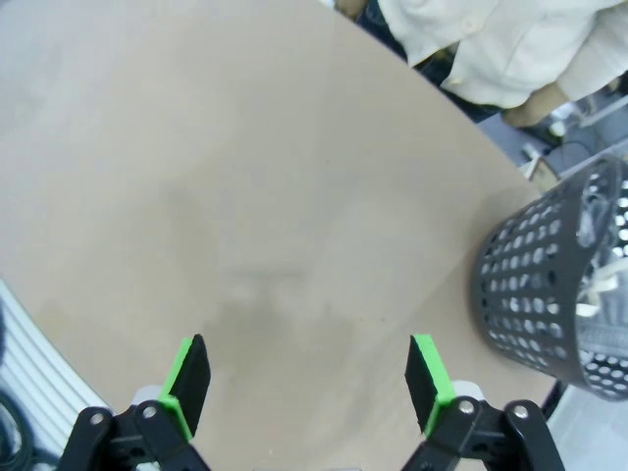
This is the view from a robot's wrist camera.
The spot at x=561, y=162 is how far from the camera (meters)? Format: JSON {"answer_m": 1.577}
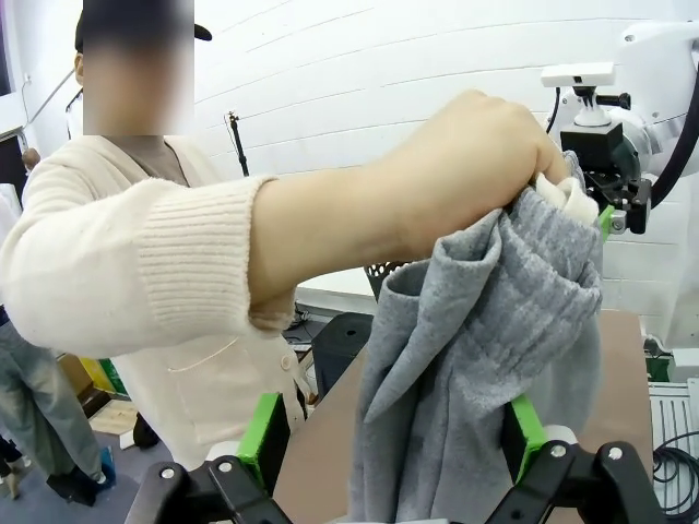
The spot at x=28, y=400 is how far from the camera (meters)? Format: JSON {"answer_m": 1.351}
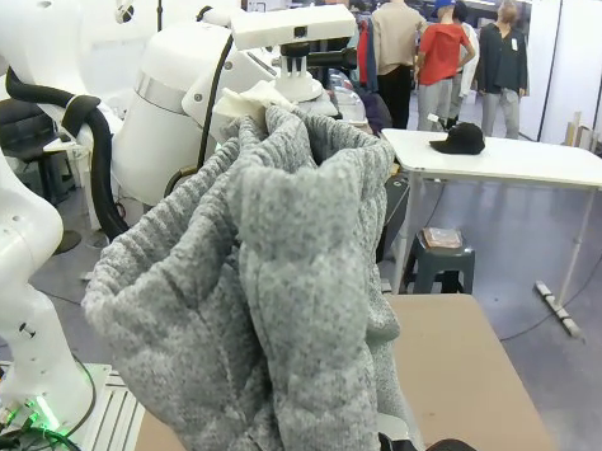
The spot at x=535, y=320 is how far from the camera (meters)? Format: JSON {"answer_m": 2.178}
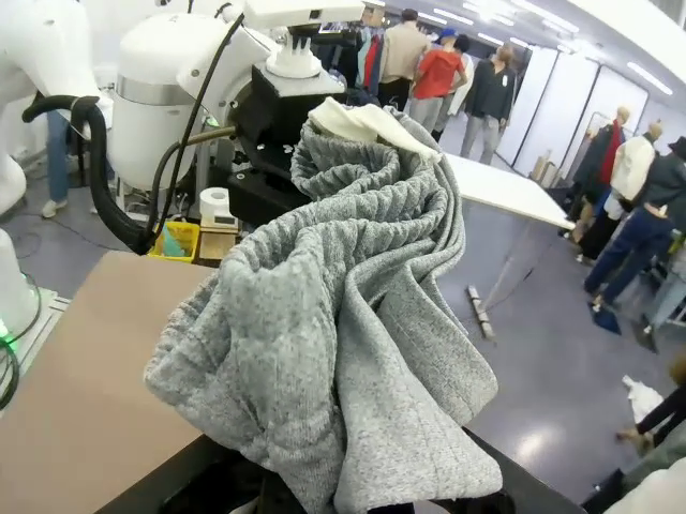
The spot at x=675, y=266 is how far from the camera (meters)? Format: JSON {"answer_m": 2.322}
